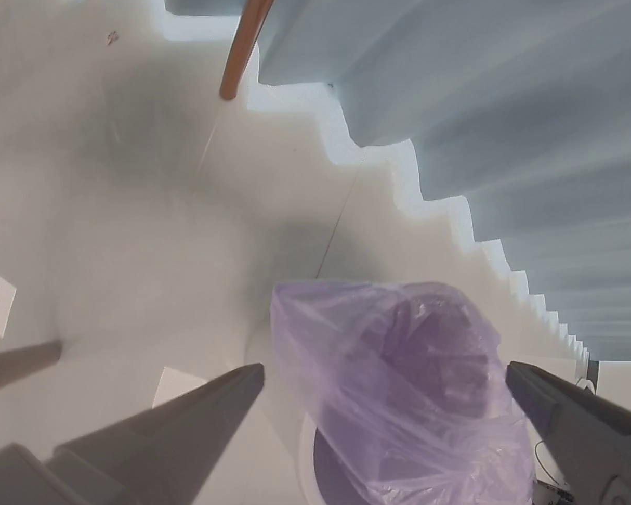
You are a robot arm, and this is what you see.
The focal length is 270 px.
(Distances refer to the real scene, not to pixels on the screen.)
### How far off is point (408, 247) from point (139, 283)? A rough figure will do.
about 47 centimeters

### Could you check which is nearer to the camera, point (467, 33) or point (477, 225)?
point (467, 33)

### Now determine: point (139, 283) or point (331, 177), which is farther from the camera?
point (331, 177)

